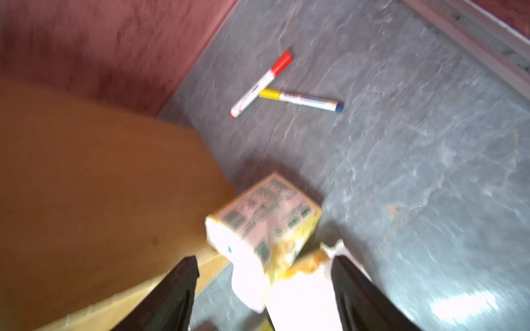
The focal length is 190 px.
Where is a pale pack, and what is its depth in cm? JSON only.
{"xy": [264, 220], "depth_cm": 21.0}
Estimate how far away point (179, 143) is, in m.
0.349
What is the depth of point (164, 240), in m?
0.204
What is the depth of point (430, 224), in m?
0.202
